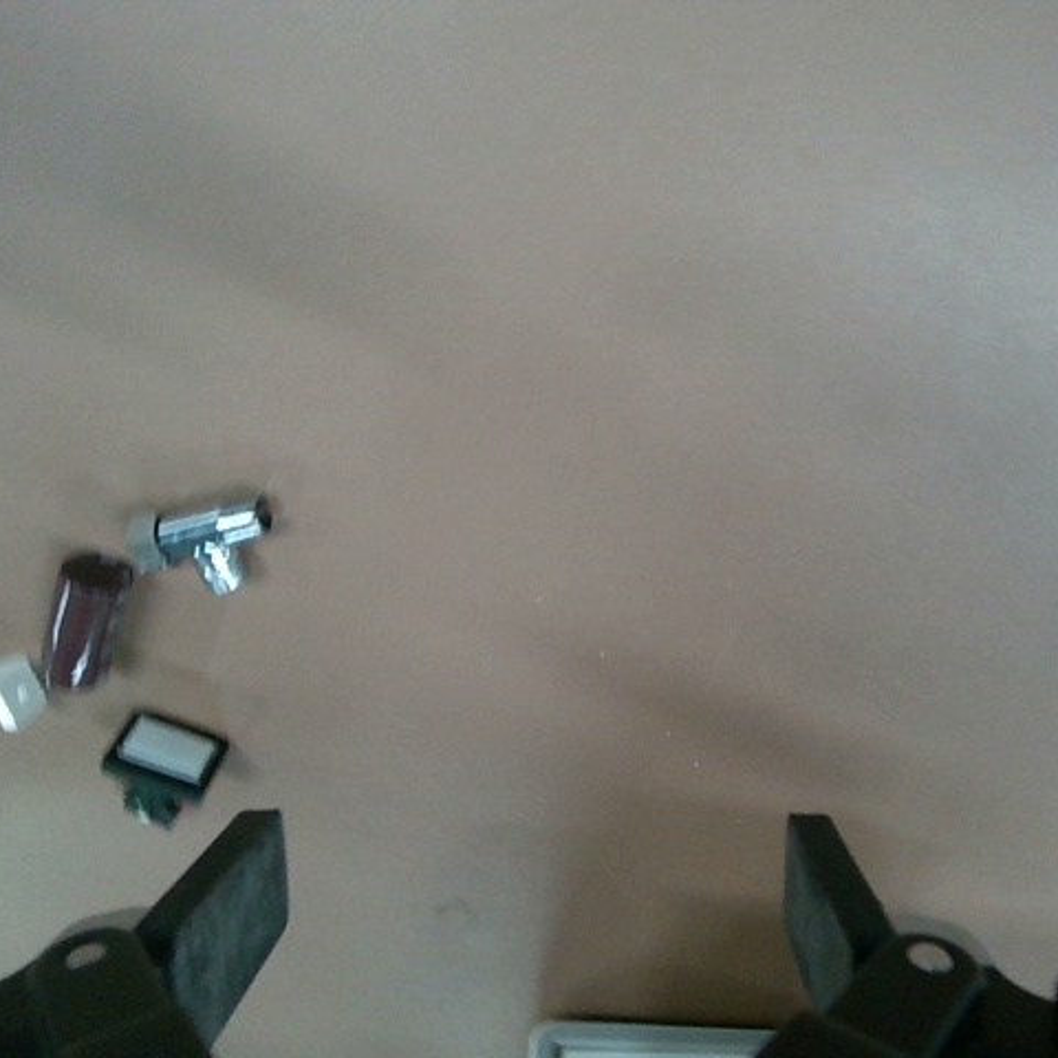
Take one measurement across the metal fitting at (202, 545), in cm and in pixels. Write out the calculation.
Real size: about 3.5 cm
Edges: (197, 509), (208, 586)
Apparent size = sqrt((208 - 197)^2 + (586 - 509)^2) = 78 px
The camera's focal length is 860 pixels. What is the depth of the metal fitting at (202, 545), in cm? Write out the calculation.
Distance = focal length * real size / apparent size = 860 * 3.5 / 78 = 38.6 cm
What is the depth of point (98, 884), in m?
0.486
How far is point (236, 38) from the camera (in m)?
0.294
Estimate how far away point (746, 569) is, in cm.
39.0
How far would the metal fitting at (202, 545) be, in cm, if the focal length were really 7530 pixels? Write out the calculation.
Distance = focal length * real size / apparent size = 7530 * 3.5 / 78 = 337.9 cm
